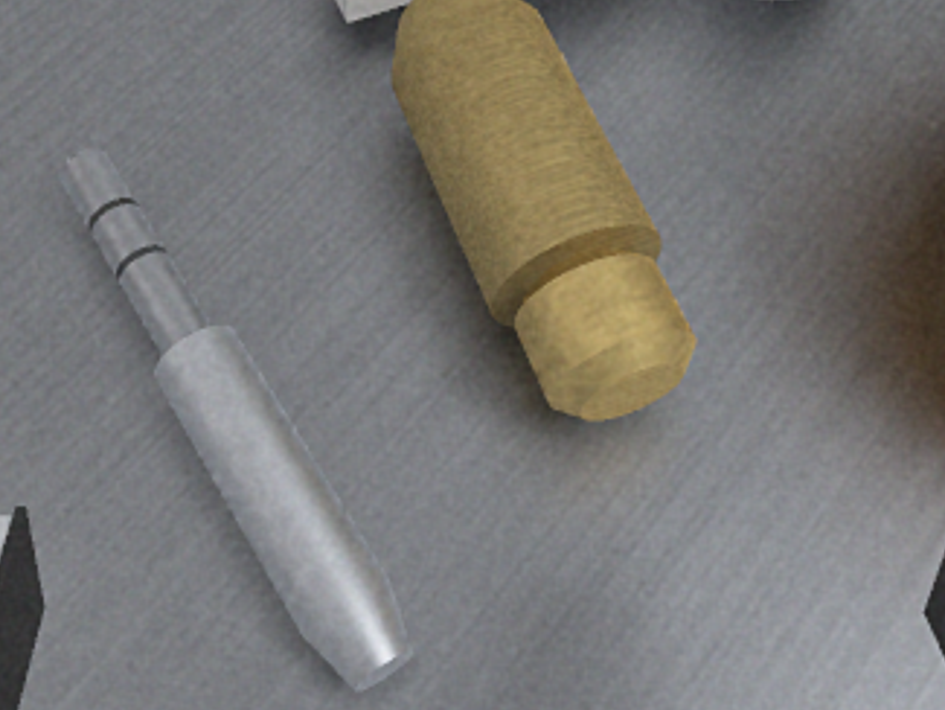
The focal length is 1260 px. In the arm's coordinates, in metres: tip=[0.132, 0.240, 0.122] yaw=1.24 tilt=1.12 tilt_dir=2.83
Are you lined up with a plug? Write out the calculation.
Plug: at (248, 443)
Going straight down, the gripper lands at: (472, 660)
Gap right in the image ≈ -0.022 m
Gap up in the image ≈ 0.020 m
Image right, in the arm's axes = (cos(yaw), sin(yaw)) = (cos(1.24), sin(1.24)) = (0.325, 0.946)
Image up, in the arm's axes = (-sin(yaw), cos(yaw)) = (-0.946, 0.325)
Move = gap right · image right + gap up · image up = -0.022 · (0.325, 0.946) + 0.020 · (-0.946, 0.325) = (-0.026, -0.014) m
Target = tip + move = (0.132, 0.240) + (-0.026, -0.014) = (0.106, 0.226) m
Distance to move = √((-0.026)² + (-0.014)²) = 0.030 m
Lined up (within 0.02 m)? 0.030 ≥ 0.02, so no
